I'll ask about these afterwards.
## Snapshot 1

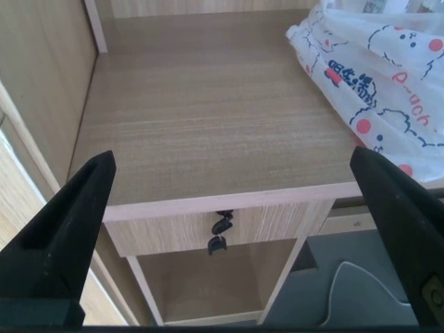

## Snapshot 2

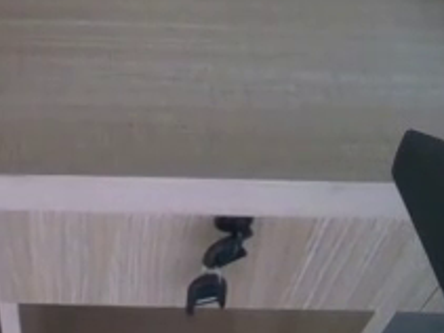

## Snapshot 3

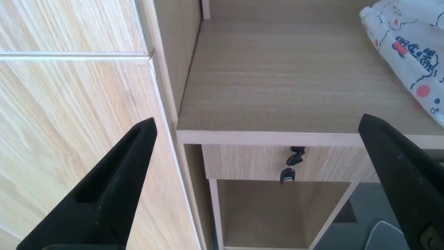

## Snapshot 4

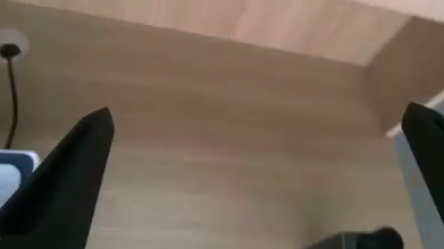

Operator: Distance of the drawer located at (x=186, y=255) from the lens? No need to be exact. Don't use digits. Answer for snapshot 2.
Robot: Four hundred twenty-nine millimetres
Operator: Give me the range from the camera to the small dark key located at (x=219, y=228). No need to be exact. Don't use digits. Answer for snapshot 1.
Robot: Three hundred fifty-nine millimetres
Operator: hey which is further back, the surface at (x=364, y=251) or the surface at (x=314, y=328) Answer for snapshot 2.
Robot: The surface at (x=314, y=328)
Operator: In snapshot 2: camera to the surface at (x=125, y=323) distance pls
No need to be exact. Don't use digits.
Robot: Nine hundred twenty-seven millimetres
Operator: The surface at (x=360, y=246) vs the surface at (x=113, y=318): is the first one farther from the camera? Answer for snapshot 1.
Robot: Yes
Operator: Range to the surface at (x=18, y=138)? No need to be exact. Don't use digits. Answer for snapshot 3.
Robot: Three hundred seventy-six millimetres
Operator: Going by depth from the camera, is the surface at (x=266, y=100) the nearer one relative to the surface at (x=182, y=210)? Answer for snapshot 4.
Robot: No
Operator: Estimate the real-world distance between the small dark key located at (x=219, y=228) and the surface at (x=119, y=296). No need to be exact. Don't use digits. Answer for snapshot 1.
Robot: Two hundred ninety millimetres
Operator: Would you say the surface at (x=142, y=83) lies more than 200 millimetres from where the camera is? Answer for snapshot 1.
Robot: Yes
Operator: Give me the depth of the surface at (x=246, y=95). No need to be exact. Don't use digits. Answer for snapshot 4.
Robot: Five hundred eighty-one millimetres
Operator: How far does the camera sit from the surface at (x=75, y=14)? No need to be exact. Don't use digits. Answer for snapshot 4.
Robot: Five hundred fifty-eight millimetres
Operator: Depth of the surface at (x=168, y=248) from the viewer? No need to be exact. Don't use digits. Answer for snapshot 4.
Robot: Four hundred thirty-two millimetres
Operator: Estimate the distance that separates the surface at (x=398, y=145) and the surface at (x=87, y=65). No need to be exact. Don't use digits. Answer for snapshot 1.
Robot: Four hundred thirty-one millimetres
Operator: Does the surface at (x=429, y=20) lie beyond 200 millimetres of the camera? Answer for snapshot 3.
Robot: Yes
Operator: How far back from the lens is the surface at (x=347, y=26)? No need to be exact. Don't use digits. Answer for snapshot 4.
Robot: Five hundred eighty-five millimetres
